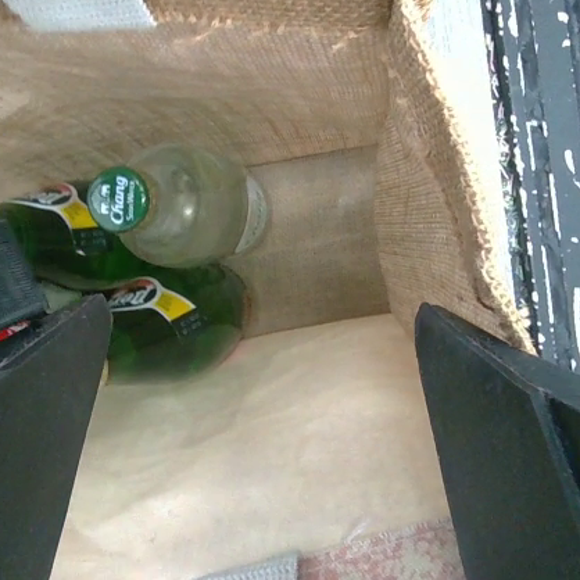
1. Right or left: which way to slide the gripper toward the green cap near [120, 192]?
left
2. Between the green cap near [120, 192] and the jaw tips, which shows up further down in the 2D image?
the jaw tips
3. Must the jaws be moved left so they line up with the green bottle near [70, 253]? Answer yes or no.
yes
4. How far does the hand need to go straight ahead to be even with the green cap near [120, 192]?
7.0cm
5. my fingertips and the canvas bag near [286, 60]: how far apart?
8.1cm
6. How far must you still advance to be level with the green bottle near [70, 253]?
8.8cm
